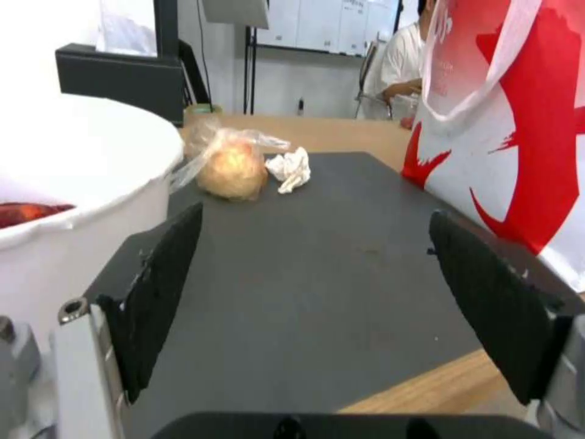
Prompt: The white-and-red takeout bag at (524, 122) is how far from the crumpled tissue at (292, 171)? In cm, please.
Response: 27.1 centimeters

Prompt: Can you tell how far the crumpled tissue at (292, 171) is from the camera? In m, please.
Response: 0.416 meters

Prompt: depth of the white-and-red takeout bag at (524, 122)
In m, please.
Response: 0.319 meters

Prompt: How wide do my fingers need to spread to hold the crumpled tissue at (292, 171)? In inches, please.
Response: 2.1 inches

